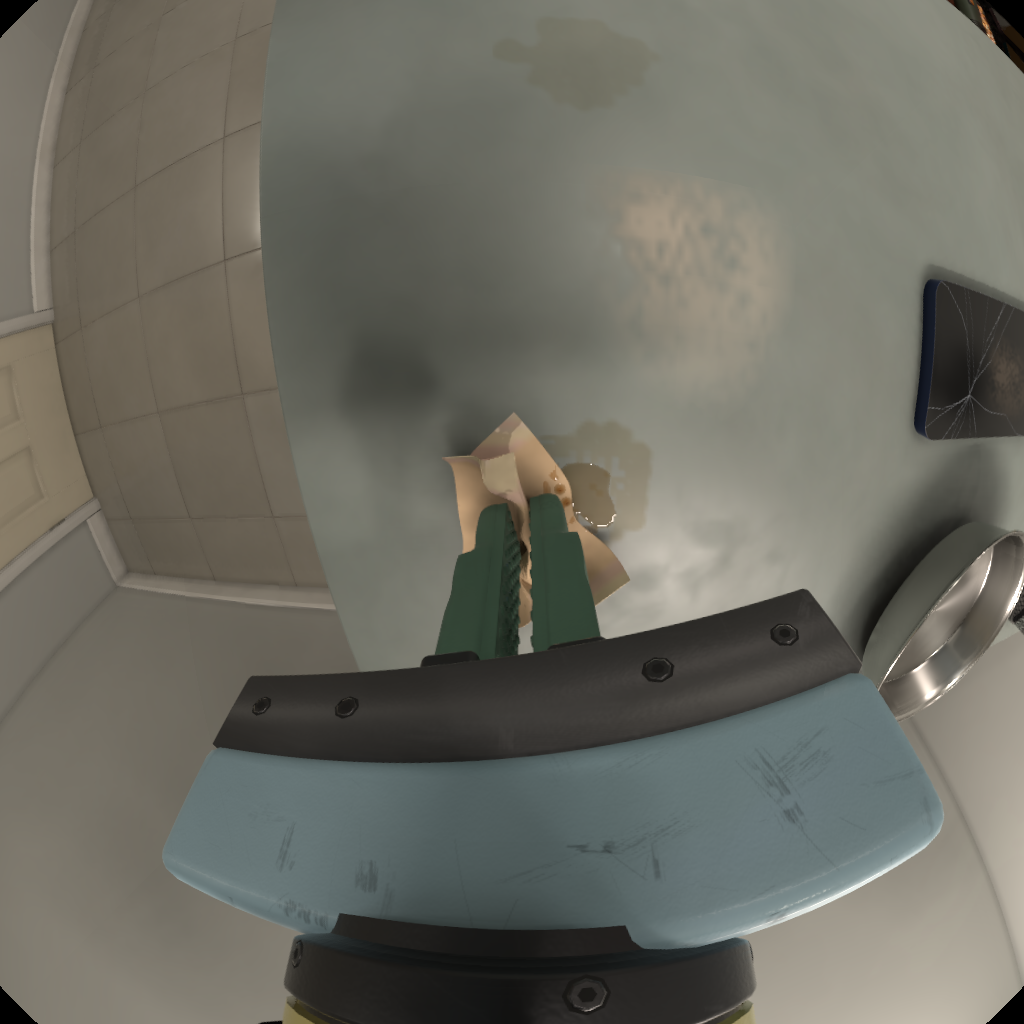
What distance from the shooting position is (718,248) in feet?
0.346

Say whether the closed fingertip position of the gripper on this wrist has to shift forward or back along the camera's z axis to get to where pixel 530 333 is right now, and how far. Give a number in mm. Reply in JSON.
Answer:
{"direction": "back", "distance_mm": 30}

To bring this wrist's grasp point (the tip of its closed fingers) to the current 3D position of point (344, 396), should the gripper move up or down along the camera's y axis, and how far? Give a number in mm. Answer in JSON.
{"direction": "up", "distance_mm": 44}

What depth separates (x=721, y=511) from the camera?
0.150 m

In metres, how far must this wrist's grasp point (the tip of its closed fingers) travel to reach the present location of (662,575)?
0.063

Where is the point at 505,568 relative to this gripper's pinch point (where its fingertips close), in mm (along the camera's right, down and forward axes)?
(-6, 12, -38)

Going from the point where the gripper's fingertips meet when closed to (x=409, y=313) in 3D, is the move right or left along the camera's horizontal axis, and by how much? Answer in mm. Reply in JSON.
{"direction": "left", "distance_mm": 37}

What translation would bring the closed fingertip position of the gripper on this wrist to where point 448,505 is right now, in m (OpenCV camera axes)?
(-0.028, -0.006, -0.001)

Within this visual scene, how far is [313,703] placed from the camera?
0.064 meters

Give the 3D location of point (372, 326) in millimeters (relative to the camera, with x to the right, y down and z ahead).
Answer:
(-45, -60, 122)

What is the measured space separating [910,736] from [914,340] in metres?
1.198

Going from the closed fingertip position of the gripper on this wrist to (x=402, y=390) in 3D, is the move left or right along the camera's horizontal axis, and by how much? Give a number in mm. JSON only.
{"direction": "left", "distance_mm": 41}

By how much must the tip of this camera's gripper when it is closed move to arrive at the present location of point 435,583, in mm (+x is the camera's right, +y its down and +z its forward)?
(-36, 25, 16)

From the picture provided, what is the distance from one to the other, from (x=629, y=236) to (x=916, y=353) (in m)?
0.138

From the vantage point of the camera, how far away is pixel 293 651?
1.074 m

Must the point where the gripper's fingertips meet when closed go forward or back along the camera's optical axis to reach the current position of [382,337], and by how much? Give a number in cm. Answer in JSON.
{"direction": "back", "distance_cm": 2.9}

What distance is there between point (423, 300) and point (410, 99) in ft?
0.238

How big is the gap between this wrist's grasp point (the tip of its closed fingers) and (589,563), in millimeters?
30

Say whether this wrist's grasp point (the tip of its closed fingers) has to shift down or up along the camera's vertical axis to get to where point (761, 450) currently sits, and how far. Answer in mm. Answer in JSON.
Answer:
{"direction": "up", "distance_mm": 27}

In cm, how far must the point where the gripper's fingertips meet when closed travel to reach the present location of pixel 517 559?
1.8
